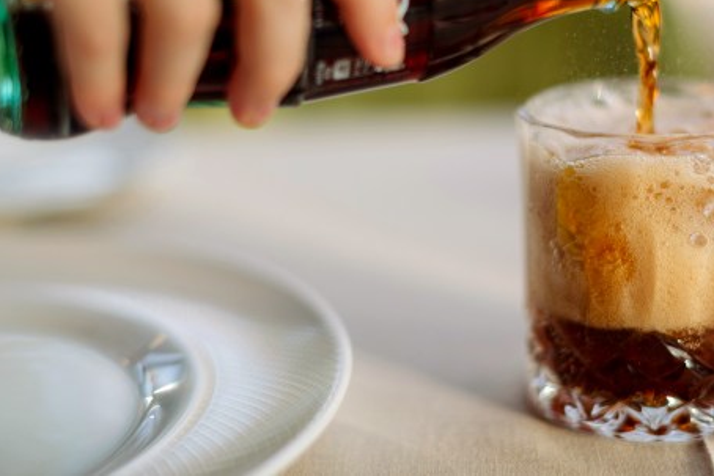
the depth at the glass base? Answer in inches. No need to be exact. 20in
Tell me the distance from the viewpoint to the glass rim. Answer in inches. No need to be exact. 22in
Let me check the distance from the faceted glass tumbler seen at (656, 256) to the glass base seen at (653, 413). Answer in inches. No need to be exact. 2in
